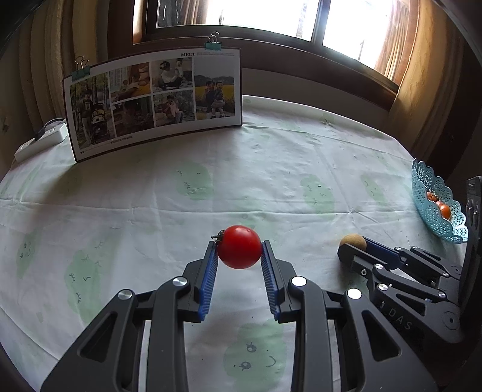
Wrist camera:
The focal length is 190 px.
Q1. I'd like to know the width of the red tomato near [239, 247].
A1. 0.028 m

Q2. I'd like the distance from the camera to the kiwi near [352, 240].
A2. 0.149 m

Q3. Which has more distance from the camera: the red tomato near [239, 247] or the clipped photo board near [157, 102]?
A3. The clipped photo board

